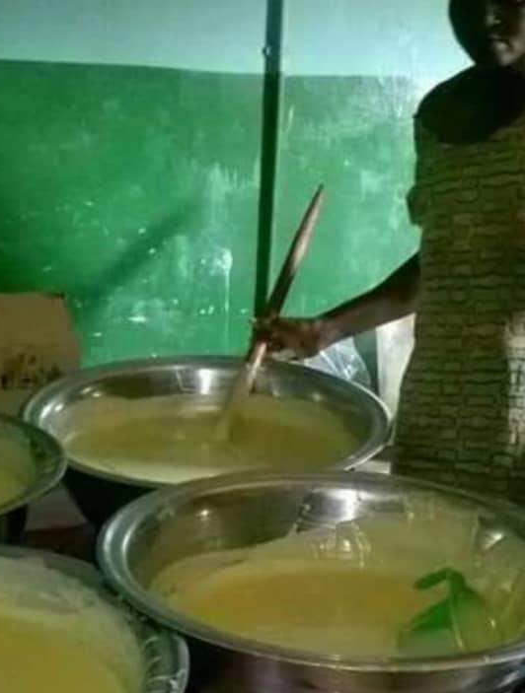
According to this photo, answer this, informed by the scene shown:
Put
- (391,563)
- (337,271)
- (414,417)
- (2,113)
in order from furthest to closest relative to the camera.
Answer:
(337,271), (2,113), (414,417), (391,563)

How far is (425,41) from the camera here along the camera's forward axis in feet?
8.42

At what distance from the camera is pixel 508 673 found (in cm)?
110

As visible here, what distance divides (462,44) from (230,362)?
64cm

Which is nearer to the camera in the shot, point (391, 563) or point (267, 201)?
point (391, 563)

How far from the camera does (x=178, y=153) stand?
7.86ft

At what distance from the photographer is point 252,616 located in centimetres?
134

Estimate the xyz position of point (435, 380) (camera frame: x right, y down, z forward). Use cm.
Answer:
(24, 5, 173)

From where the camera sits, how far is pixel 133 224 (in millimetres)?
2388

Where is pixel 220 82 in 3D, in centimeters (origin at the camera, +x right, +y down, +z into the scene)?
(-8, -50, 239)

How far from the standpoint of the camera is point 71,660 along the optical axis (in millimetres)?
1183

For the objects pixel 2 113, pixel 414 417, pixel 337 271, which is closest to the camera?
pixel 414 417

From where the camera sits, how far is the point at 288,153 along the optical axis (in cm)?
250

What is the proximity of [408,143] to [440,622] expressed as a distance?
151 cm

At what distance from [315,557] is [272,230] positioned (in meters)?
1.15

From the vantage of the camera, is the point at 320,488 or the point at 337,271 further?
the point at 337,271

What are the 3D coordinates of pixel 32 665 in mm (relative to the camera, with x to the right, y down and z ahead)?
(-223, 310, 1186)

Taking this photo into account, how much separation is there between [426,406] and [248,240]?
2.83ft

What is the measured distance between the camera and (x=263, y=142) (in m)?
2.47

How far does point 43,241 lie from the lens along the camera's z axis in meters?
2.32

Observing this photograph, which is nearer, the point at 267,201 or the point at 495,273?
the point at 495,273

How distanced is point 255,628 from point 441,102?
0.80 metres

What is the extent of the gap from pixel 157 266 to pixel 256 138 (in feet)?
1.05
